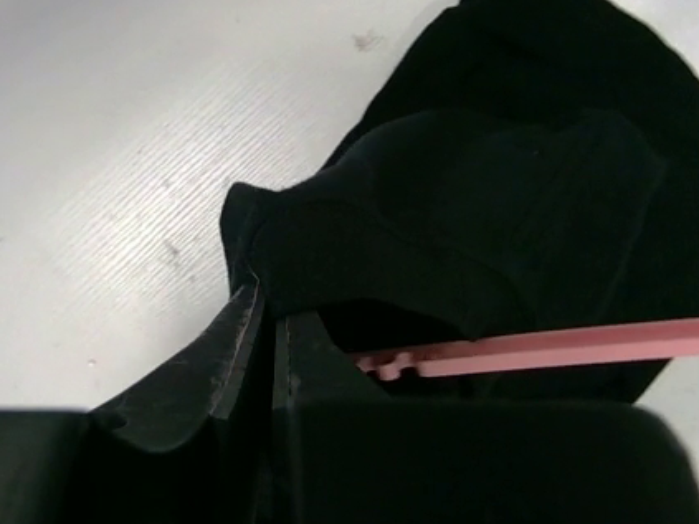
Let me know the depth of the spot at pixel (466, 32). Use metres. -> 0.420 m.
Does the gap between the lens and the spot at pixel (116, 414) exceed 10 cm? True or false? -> False.
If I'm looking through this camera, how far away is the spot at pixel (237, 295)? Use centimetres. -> 13.8 cm.
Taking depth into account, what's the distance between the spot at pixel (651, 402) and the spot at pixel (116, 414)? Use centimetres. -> 43.0 cm.
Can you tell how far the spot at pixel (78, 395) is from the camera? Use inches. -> 17.4 in.
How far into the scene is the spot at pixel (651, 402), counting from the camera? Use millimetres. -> 437 mm.
